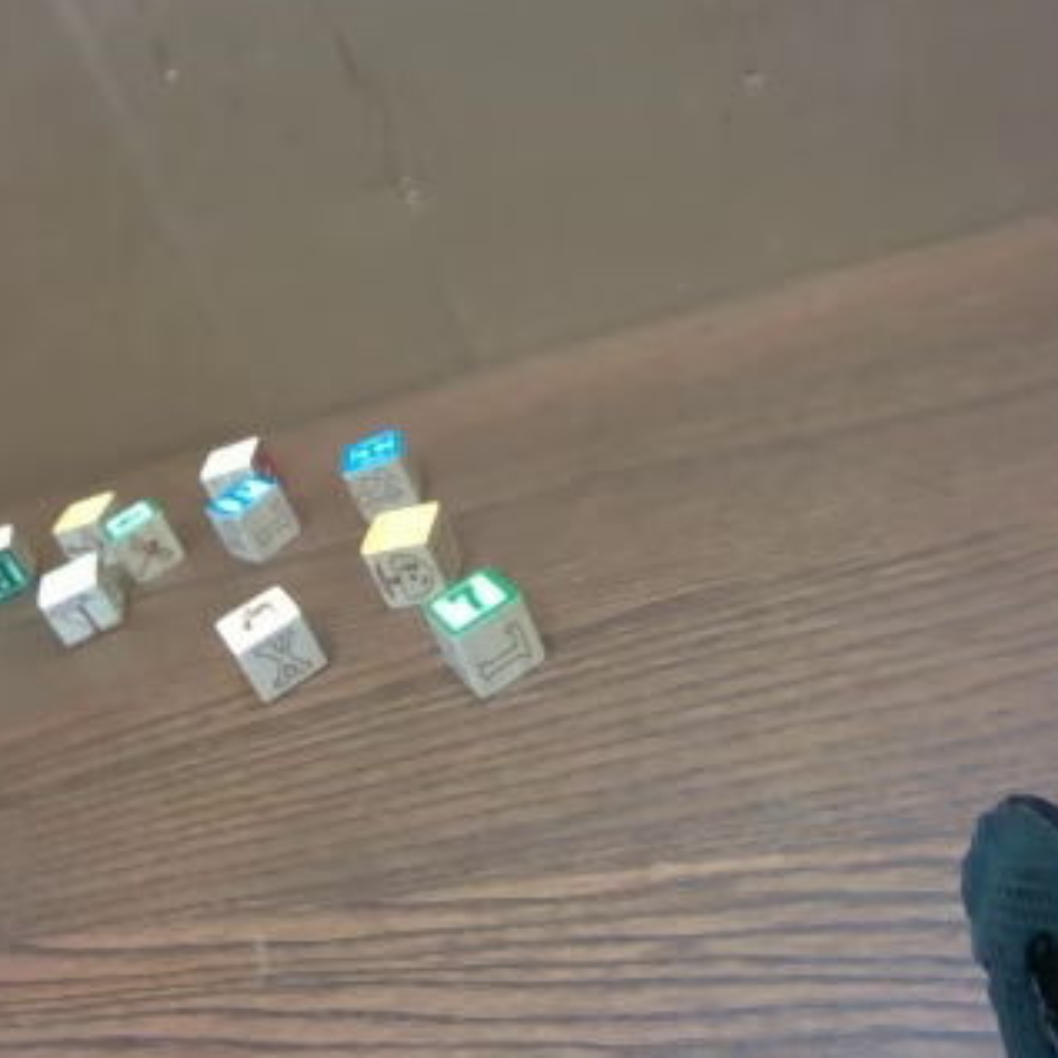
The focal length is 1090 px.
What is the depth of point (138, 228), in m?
0.649
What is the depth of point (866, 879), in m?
0.277
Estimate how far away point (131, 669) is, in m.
0.506
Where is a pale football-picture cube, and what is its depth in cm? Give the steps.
Position in the image: (268, 635)
Edges: (248, 604), (298, 683)
Apparent span = √((298 - 248)² + (683 - 604)²) = 93 px
Physical span ≈ 3.8 cm
Distance = focal length · physical span / apparent span = 1090 · 3.8 / 93 = 44.5 cm
